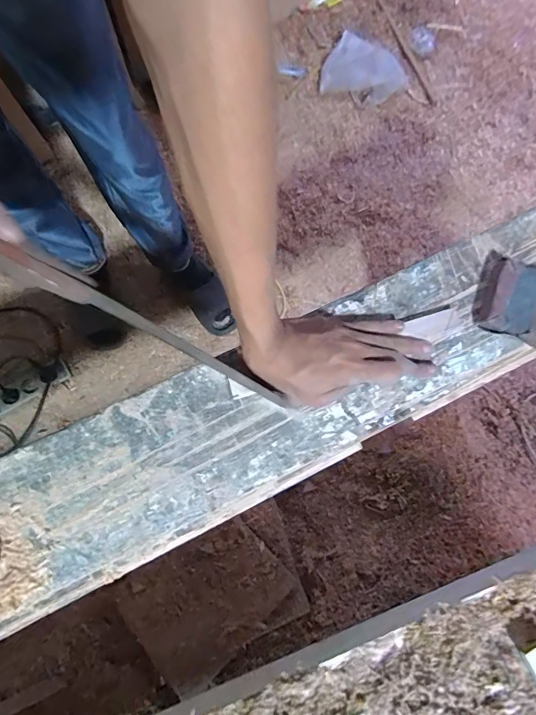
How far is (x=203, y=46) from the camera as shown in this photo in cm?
17.7

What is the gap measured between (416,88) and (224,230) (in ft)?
4.377

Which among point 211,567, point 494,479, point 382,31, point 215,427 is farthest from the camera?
point 382,31

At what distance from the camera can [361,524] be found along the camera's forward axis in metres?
0.756

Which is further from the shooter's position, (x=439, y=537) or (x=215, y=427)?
(x=439, y=537)

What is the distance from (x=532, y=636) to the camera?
33.2 cm

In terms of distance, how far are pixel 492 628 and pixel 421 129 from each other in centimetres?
126.3

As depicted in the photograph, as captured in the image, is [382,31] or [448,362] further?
[382,31]

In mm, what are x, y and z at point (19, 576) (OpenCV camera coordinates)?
(-201, 177, 327)

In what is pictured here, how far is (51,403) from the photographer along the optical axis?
91.5 cm

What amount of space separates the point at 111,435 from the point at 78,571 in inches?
4.38

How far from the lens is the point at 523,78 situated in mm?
1349

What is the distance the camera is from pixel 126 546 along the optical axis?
342 mm

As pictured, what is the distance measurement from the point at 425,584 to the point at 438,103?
129.8 cm

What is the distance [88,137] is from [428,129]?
1.030 metres

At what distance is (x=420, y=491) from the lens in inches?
29.95

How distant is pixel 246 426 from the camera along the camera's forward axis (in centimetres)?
37.3

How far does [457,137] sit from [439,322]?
1.089m

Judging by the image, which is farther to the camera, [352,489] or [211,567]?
[352,489]

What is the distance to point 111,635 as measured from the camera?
2.160 ft

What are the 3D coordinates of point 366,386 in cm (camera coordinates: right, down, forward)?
(9.2, 2.7, 38.6)

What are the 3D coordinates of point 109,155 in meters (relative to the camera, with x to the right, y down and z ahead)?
(-0.228, -0.290, 0.583)

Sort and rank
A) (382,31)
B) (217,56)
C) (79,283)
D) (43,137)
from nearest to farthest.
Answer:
(217,56) → (79,283) → (43,137) → (382,31)
